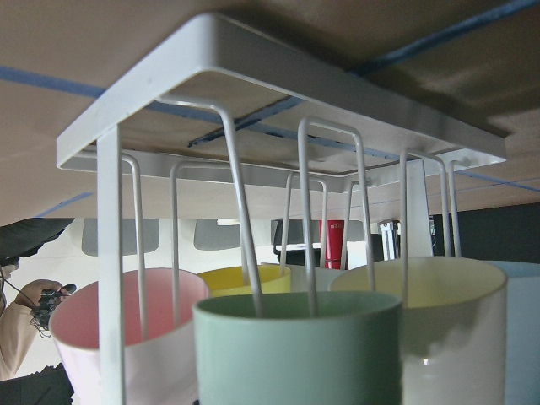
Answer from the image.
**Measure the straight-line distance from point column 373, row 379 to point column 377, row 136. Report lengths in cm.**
14.8 cm

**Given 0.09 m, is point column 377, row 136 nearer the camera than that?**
No

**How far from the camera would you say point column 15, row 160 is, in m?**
0.224 m

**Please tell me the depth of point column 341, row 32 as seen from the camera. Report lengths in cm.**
11.2 cm

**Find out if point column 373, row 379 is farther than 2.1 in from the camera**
Yes

